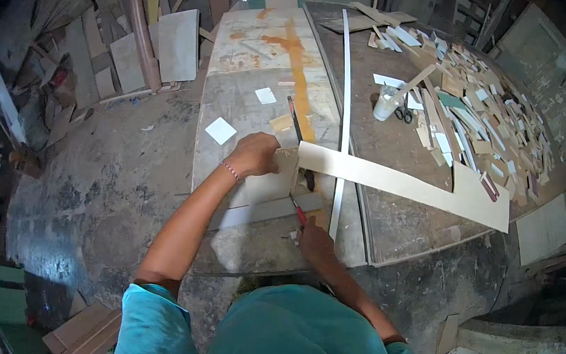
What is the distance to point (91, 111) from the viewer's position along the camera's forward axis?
1591 millimetres

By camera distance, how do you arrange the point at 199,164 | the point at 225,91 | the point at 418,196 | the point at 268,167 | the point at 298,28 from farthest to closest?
the point at 298,28
the point at 225,91
the point at 199,164
the point at 418,196
the point at 268,167

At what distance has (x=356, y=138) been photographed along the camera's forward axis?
538 millimetres

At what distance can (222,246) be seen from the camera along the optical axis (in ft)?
1.60

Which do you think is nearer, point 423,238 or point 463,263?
point 423,238

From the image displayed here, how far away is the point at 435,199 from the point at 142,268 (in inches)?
25.85

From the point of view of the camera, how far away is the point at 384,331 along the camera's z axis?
0.814ft

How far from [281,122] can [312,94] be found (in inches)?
6.33

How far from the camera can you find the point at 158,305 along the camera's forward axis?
17.7 centimetres

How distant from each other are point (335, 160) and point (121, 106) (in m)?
2.12

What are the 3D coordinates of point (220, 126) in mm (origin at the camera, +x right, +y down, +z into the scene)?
(-177, -145, 582)

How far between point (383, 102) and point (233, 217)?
1.588 feet

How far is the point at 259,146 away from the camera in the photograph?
0.33 meters

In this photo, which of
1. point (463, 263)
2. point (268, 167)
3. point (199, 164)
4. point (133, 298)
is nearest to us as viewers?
point (133, 298)

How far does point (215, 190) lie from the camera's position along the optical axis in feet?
0.94

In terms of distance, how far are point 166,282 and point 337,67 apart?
0.71 m

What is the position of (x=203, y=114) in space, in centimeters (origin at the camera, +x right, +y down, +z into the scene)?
(-24.8, -19.9, 62.1)

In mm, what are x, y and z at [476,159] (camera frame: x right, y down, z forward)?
(687, -76, 530)

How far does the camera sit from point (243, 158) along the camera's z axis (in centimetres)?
31.1

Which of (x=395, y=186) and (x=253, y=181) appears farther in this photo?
(x=395, y=186)

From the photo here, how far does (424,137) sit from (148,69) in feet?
6.83

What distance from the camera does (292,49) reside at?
734 millimetres

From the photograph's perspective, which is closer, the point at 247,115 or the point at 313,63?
the point at 247,115
